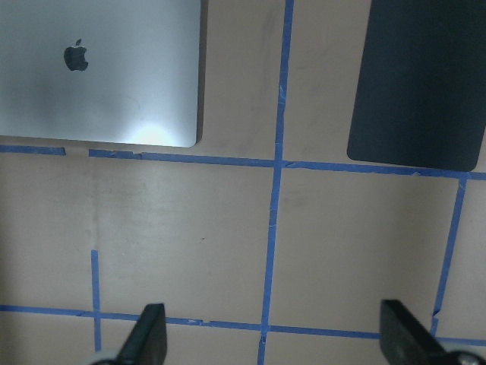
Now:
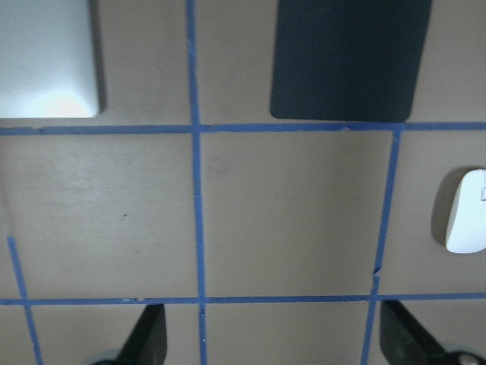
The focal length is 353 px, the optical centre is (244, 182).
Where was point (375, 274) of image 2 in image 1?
[434, 316]
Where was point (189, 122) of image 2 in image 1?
[273, 158]
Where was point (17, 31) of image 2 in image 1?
[135, 70]
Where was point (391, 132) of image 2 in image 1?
[457, 180]
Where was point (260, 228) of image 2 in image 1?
[327, 261]
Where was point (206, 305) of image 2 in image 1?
[268, 333]
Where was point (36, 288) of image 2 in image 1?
[109, 302]
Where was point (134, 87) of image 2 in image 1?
[228, 124]
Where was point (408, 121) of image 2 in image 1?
[475, 171]
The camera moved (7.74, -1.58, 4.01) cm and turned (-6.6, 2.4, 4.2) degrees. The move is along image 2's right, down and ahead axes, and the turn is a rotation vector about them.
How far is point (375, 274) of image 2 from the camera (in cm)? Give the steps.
In image 1: (434, 316)
Lens distortion: small
With the camera's turn undone = (434, 316) rotated by (6.6, -2.4, -4.2) degrees = (417, 256)
Parallax in x = 417 - 375 = 42 px
Pixels from centre = 417 - 244 = 173 px
Depth = (focal length · move right - pixels from centre · move ahead) / parallax = (353 · 7.74 - 173 · 4.01) / 42 = (2732.22 - 693.73) / 42 = 2038.49 / 42 = 48.5 cm
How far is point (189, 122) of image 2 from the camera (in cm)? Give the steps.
In image 1: (273, 158)
Lens distortion: small
With the camera's turn undone = (273, 158) rotated by (6.6, -2.4, -4.2) degrees = (255, 115)
Parallax in x = 255 - 189 = 66 px
Pixels from centre = 255 - 244 = 11 px
Depth = (focal length · move right - pixels from centre · move ahead) / parallax = (353 · 7.74 - 11 · 4.01) / 66 = (2732.22 - 44.11) / 66 = 2688.11 / 66 = 40.7 cm
